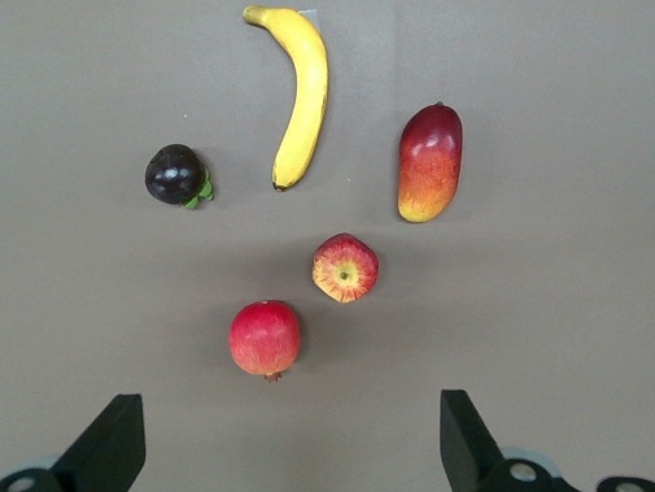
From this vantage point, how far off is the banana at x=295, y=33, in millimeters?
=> approx. 496 millimeters
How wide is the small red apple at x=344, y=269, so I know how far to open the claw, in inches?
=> approx. 2.6 inches
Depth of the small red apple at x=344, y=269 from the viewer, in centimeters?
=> approx. 50.8 centimeters
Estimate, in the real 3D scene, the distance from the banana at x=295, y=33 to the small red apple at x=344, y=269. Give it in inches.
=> approx. 9.4 inches
